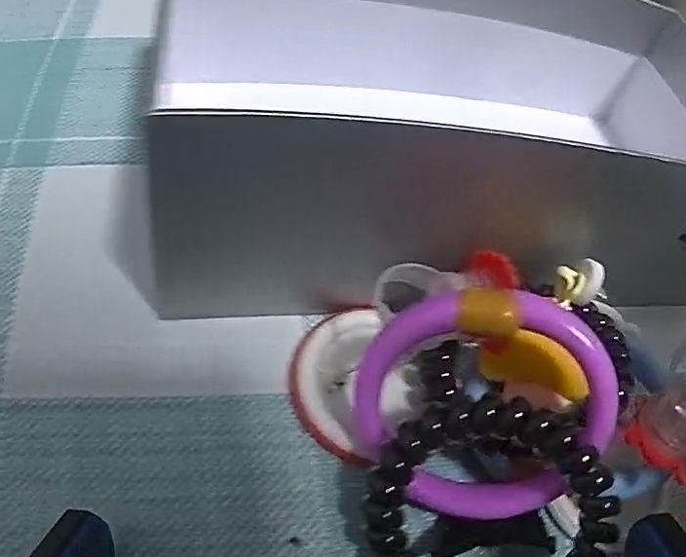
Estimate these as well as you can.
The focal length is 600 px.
Operator: which one closer to camera, the checked tablecloth at x=27, y=294 or the spot at pixel x=402, y=161?
Robot: spot at pixel x=402, y=161
Operator: Which of the spot at pixel x=136, y=144 and the spot at pixel x=252, y=358 is the camera farther from?
Robot: spot at pixel x=136, y=144
Operator: How far apart are the checked tablecloth at x=27, y=294 and the spot at pixel x=465, y=141 in real space, point to point (centimetres)? Leave out the unit.
Robot: 11.0
